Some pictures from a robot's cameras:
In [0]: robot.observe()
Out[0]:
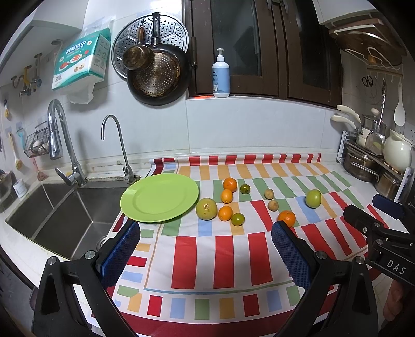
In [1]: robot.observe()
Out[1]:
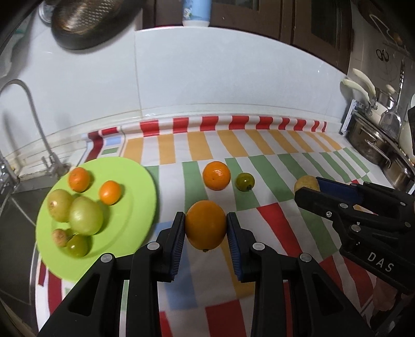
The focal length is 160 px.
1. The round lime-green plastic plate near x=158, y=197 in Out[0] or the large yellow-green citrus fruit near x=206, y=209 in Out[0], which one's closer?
the large yellow-green citrus fruit
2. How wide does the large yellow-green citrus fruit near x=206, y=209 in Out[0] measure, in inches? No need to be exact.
Roughly 2 inches.
